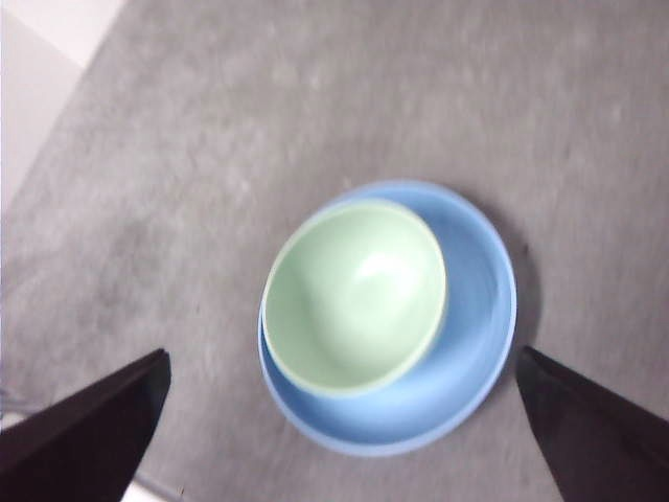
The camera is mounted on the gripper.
Follow the gripper's pointing line: does it get within 0.04 metres of the green bowl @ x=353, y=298?
Options: No | Yes
No
Is moving up or moving down in the wrist cam view what aims the gripper at the blue plate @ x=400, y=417?
Options: up | down
down
Tell me the sideways offset of the blue plate relative to the end effector.
Options: right: 0.038 metres | left: 0.038 metres
right: 0.038 metres
Looking down the gripper's axis, how far ahead of the tips is the blue plate?
Options: 0.430 metres | 0.214 metres | 0.151 metres | 0.304 metres
0.151 metres
Along the line the hand is pointing, how far ahead of the fingertips does the green bowl lie?
Options: 0.392 metres | 0.134 metres | 0.229 metres
0.229 metres
